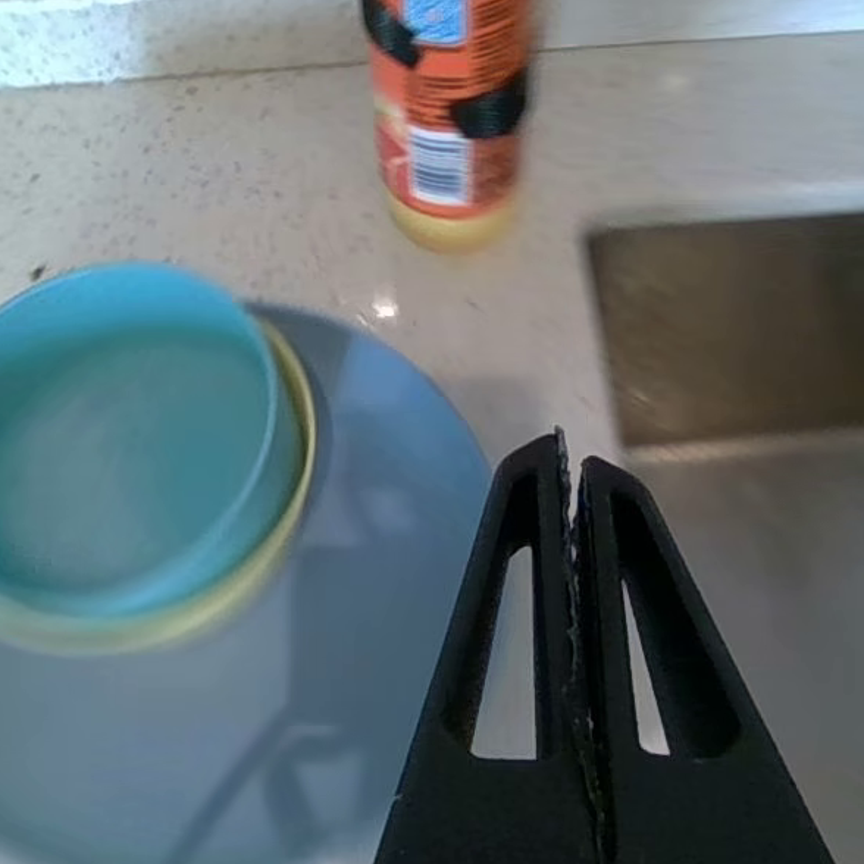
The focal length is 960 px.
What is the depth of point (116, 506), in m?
0.264
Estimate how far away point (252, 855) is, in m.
0.273
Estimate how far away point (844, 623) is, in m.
0.541
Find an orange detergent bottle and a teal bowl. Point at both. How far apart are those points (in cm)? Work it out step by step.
Orange detergent bottle: at (444, 19), depth ~ 27.6 cm
Teal bowl: at (110, 431), depth ~ 27.4 cm
Gap in the image plane ~ 15.3 cm
Depth gap = 27.6 - 27.4 = 0.2 cm
Total distance = sqrt(gap in the image plane**2 + depth gap**2) = sqrt(15.3**2 + 0.2**2) = 15.3 cm
